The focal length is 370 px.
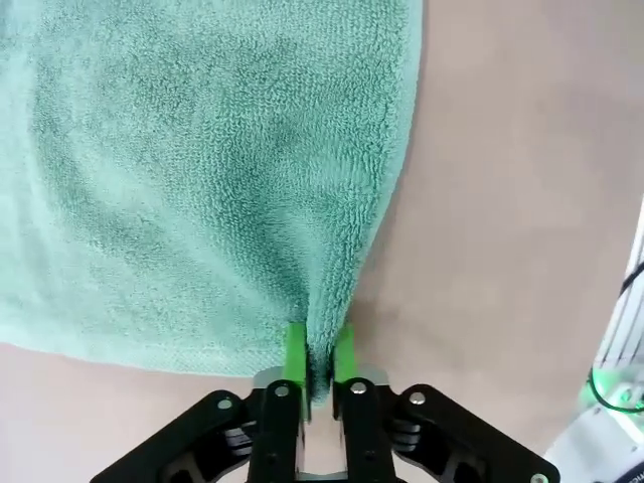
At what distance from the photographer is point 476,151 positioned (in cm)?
12.9

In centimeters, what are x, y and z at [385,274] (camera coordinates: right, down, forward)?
(2.6, 1.1, 14.7)

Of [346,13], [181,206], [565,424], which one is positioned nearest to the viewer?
[346,13]

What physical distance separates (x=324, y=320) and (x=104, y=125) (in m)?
0.11

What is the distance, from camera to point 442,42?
117 millimetres

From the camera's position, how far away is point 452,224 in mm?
139

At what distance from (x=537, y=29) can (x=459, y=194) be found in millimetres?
80

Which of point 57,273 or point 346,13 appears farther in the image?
point 57,273

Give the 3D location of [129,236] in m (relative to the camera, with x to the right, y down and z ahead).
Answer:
(-0.078, -0.004, 0.134)

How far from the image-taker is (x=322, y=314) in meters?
0.13

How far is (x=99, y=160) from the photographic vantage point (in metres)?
0.12

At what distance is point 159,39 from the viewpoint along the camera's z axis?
0.347 ft

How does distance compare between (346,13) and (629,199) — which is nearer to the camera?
(346,13)

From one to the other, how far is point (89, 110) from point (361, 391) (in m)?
0.14

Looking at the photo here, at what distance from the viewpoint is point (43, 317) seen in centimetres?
15.1

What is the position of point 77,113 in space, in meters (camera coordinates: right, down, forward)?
(-0.096, -0.053, 0.114)

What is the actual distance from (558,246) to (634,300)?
0.29m

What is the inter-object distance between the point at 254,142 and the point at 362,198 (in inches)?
1.66

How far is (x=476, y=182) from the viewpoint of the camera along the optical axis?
0.436 feet

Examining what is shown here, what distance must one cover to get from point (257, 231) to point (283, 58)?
0.06 m

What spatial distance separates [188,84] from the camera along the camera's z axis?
0.11 metres

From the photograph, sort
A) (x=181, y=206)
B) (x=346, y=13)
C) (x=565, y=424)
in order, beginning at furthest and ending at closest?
1. (x=565, y=424)
2. (x=181, y=206)
3. (x=346, y=13)
